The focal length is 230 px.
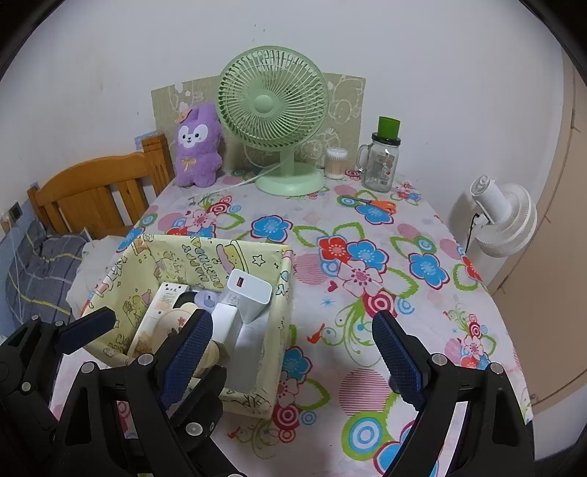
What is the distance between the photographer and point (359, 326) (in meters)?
0.264

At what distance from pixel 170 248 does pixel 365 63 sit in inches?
24.37

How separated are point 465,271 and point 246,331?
38.8cm

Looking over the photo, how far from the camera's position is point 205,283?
10.61 inches

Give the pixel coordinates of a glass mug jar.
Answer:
(381, 161)

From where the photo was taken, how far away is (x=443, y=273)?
325mm

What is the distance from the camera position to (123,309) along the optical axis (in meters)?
0.201

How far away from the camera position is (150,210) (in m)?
0.465

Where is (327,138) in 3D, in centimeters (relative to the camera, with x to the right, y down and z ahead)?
(10.0, -31.6, 57.3)

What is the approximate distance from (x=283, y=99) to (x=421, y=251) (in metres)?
0.364

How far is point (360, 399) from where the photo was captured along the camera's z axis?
0.195m

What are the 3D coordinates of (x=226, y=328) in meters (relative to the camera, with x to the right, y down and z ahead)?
(-0.065, 0.077, 0.211)

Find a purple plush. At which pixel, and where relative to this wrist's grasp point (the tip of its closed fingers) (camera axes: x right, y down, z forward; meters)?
[198,146], offset (-0.232, -0.296, 0.353)

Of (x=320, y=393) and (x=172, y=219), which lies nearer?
(x=320, y=393)

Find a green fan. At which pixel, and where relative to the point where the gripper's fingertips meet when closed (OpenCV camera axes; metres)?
(273, 106), offset (-0.032, -0.284, 0.201)

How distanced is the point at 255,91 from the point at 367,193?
1.133ft

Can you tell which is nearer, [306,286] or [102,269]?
[306,286]

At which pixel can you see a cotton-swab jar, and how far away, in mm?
[336,163], 546 mm

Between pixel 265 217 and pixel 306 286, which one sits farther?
pixel 265 217

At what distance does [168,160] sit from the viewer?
1.875ft

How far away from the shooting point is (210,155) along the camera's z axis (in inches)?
19.94

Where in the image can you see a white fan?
(503,219)
